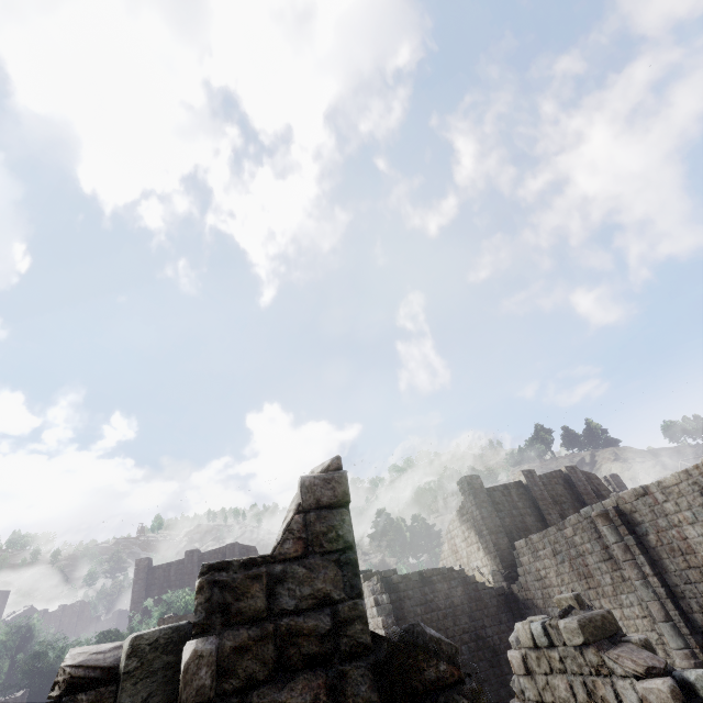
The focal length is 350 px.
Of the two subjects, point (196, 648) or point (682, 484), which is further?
point (682, 484)

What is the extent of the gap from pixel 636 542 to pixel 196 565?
39.3 meters

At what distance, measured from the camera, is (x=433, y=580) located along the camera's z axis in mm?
21078

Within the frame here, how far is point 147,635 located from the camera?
263cm

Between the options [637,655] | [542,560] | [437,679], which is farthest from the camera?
[542,560]

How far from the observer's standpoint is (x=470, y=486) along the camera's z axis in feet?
82.9

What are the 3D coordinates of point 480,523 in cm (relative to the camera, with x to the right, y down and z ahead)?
(882, 1175, 2403)

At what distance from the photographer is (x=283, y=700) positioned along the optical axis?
2.39 m

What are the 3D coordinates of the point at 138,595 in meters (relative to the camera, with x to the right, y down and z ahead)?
(-21.47, 24.68, 35.50)

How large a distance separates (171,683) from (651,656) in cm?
684

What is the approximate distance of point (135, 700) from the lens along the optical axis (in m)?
2.41

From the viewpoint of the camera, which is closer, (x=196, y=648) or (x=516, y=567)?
(x=196, y=648)

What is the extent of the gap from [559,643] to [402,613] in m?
16.2

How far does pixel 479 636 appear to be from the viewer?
19734mm

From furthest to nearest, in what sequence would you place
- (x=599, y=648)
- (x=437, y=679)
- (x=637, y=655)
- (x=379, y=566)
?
(x=379, y=566), (x=599, y=648), (x=637, y=655), (x=437, y=679)

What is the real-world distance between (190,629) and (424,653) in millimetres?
1899

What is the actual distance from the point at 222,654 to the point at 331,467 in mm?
1601

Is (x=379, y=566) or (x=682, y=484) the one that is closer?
(x=682, y=484)

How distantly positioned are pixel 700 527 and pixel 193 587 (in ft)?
136

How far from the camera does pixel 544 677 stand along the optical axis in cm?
678

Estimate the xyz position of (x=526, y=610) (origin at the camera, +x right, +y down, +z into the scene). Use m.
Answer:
(10.02, 14.80, 20.11)

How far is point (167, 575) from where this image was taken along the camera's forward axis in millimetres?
36969

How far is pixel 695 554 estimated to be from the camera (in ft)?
40.8
